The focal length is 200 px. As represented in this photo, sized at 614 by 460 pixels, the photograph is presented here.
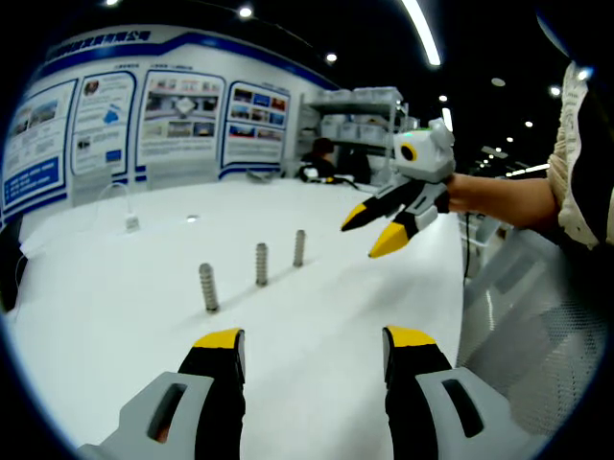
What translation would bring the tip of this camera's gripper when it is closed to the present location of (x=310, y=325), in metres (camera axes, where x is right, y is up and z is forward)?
(-0.003, -0.037, 0.086)

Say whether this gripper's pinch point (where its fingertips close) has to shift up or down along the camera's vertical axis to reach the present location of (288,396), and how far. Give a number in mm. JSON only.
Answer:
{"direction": "down", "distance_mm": 67}

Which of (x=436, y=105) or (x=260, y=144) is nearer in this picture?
(x=260, y=144)

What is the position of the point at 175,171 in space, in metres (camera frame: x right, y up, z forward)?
(-0.697, 0.331, 0.847)

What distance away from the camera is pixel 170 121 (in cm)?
141.4

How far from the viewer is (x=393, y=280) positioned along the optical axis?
302mm

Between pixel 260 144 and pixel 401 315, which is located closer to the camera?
pixel 401 315

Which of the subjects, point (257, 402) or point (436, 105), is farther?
point (436, 105)

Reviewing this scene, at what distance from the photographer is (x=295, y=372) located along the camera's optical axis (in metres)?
0.144

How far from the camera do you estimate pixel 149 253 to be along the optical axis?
10.82 inches

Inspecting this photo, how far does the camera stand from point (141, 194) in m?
0.690

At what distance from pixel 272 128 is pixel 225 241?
97.40 inches

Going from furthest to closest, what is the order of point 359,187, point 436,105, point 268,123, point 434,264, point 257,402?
point 436,105 → point 268,123 → point 359,187 → point 434,264 → point 257,402

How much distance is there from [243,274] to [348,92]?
2728mm

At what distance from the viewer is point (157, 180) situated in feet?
2.581

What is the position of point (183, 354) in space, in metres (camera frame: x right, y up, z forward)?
(-0.115, -0.108, 0.135)

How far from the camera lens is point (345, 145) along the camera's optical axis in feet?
8.754

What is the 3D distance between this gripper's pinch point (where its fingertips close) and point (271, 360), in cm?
7.5

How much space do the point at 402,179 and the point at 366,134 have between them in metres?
2.322

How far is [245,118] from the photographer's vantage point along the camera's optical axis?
203.0 cm

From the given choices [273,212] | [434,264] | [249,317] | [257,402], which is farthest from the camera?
[273,212]

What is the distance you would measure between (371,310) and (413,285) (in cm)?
11.0

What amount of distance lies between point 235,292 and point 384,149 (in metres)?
2.477

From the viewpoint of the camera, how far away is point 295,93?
2.379 metres

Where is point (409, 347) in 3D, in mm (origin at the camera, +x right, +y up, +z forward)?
(46, -52, 76)

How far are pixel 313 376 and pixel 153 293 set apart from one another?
0.213 m

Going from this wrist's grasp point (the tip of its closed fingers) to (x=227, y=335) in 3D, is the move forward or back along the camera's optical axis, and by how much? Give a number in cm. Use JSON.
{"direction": "back", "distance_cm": 2.5}
